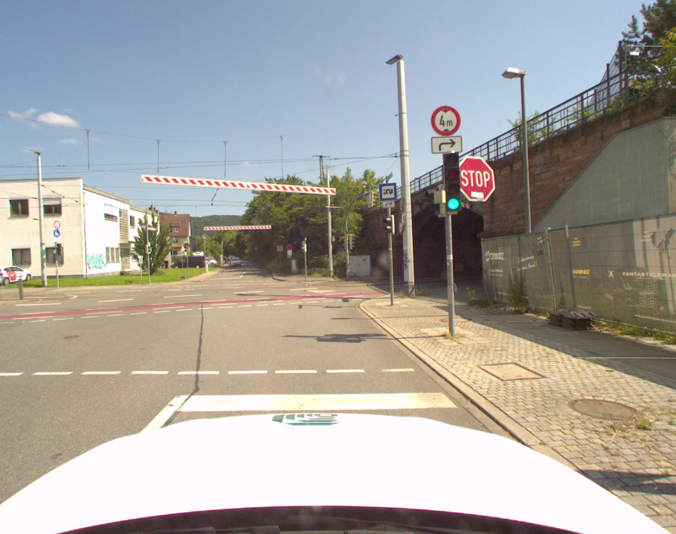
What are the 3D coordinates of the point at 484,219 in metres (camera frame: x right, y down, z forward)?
(6.91, -2.26, 20.15)

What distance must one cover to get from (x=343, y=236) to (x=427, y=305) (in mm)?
23111

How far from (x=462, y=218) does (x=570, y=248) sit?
27.8m

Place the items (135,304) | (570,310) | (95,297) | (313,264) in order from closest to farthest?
(570,310), (135,304), (95,297), (313,264)

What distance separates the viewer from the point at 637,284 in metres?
7.10

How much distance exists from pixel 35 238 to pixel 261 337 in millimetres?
34676

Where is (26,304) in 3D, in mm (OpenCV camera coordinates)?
(-12664, 1509, 15196)

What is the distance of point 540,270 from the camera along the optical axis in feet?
32.0

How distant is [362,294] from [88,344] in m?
12.9

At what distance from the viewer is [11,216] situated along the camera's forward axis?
32.4m

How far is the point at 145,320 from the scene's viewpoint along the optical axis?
1071 cm

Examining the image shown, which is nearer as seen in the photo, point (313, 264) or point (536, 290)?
point (536, 290)

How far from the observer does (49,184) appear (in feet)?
107

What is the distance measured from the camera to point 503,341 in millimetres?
7363

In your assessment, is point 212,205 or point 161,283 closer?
point 212,205

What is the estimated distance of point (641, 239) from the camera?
22.6 feet

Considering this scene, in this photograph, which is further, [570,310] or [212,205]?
[212,205]

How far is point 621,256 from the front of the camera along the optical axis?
7.34 m

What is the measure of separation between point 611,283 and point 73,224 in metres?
37.7

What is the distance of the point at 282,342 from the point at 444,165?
4.56m

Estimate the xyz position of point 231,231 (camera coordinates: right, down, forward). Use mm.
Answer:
(-8889, -2911, 32313)

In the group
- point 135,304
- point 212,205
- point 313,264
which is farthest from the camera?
point 313,264

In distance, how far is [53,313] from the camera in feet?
41.5
